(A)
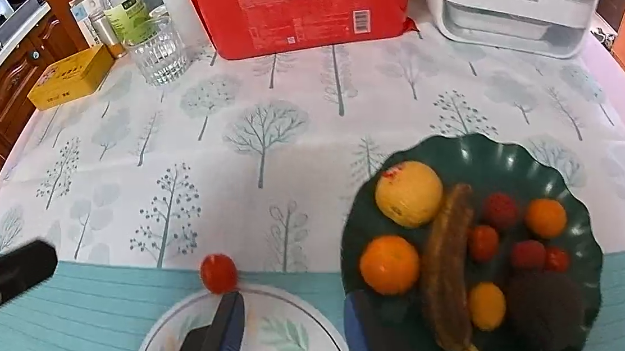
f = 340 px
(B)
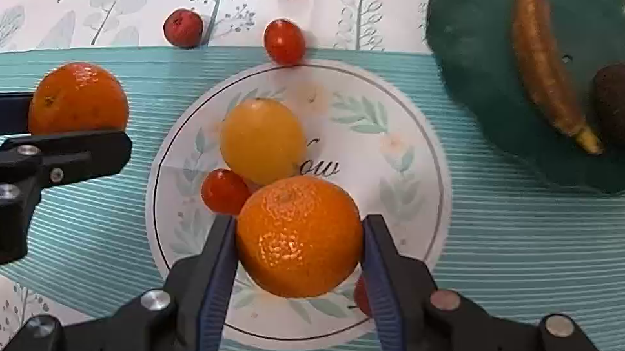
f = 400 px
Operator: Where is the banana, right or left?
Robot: right
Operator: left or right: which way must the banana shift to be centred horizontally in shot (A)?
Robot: left
